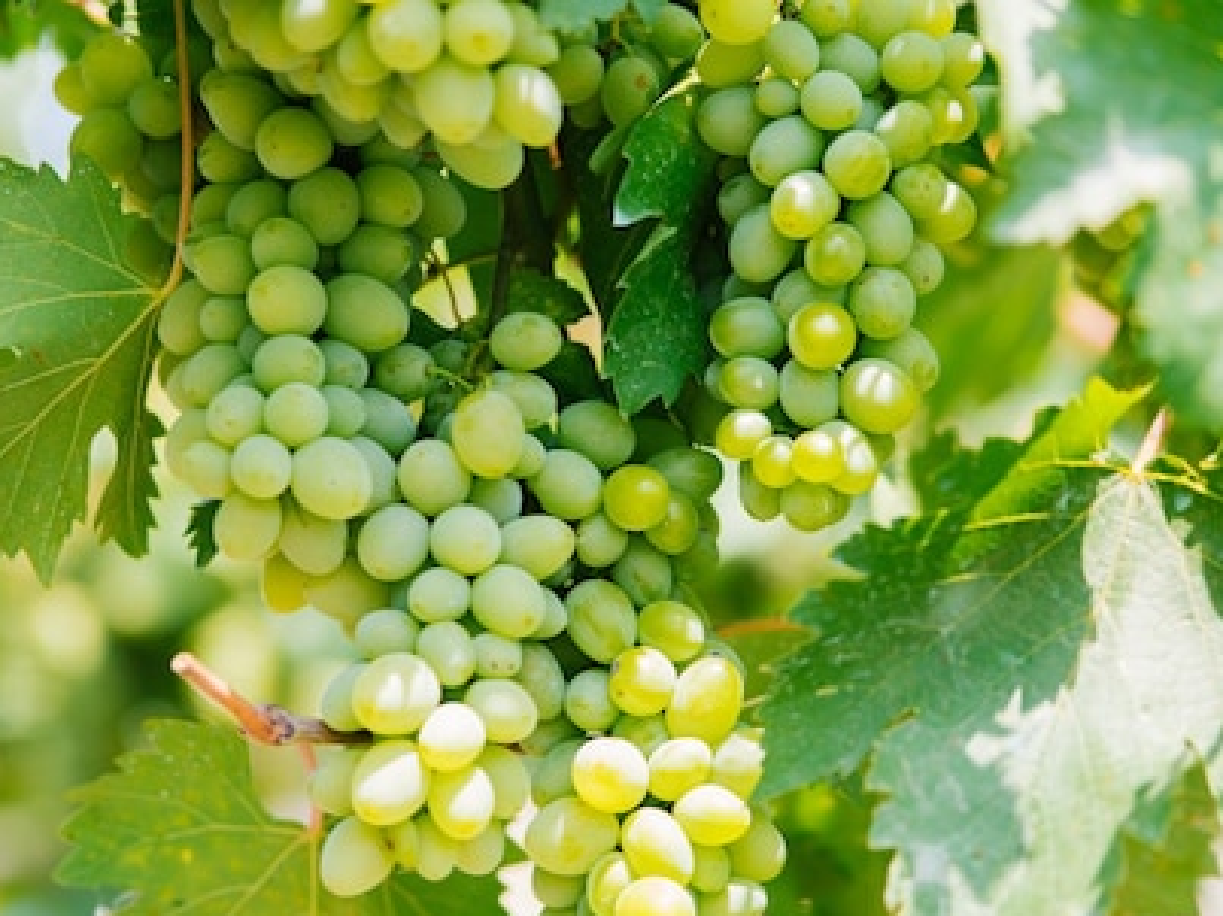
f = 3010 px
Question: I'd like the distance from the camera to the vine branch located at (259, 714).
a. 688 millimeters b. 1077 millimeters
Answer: a. 688 millimeters

